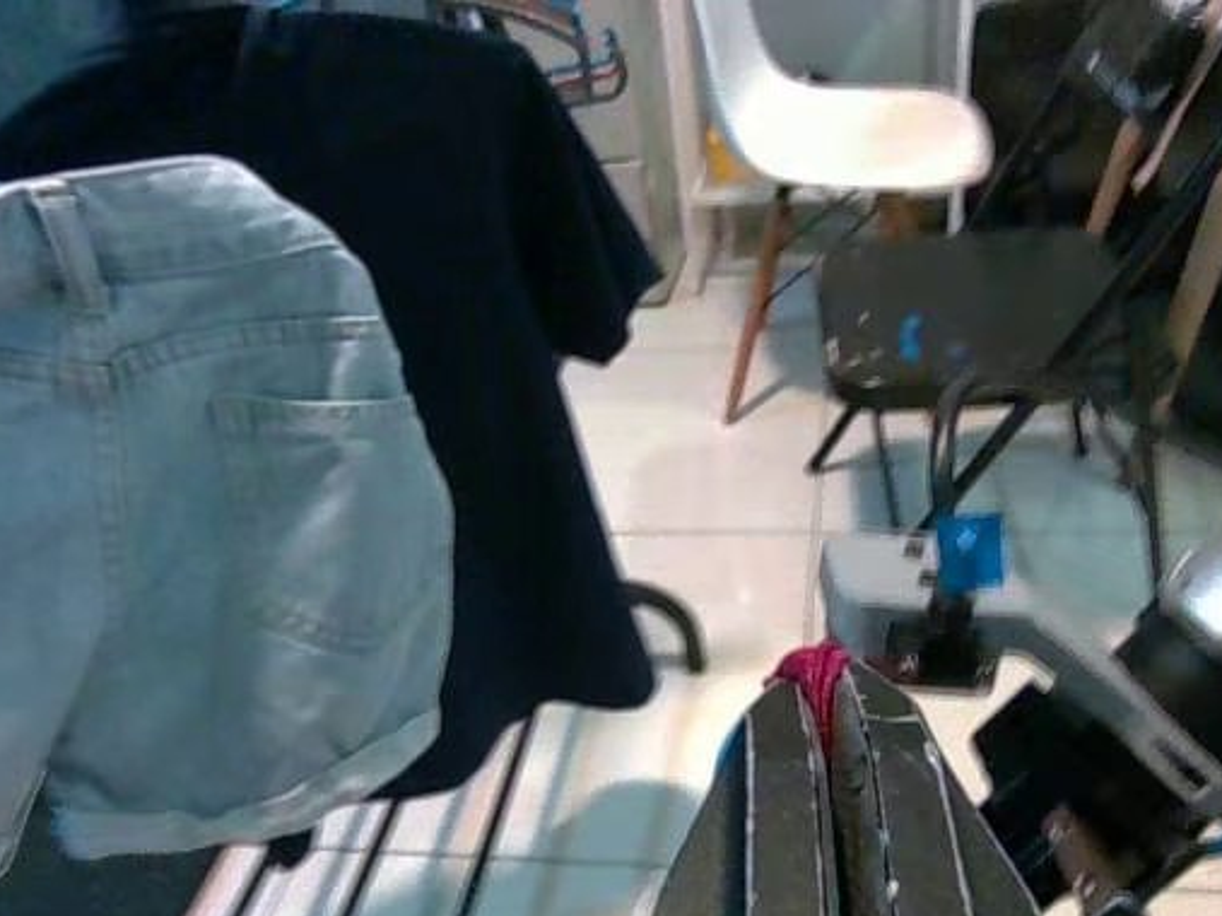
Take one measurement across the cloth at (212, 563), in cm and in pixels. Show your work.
Actual size ≈ 30.8 cm
Edges: (212, 160), (212, 844)
Size in the image = 844 - 160 = 684 px
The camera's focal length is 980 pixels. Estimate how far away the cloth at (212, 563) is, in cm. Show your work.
Depth = focal length · actual size / size in the image = 980 · 30.8 / 684 = 44.1 cm
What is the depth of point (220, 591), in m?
0.447
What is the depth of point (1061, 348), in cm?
99.2
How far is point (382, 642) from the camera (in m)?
0.494
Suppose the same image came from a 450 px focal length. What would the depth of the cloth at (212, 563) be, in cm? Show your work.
Depth = focal length · actual size / size in the image = 450 · 30.8 / 684 = 20.3 cm
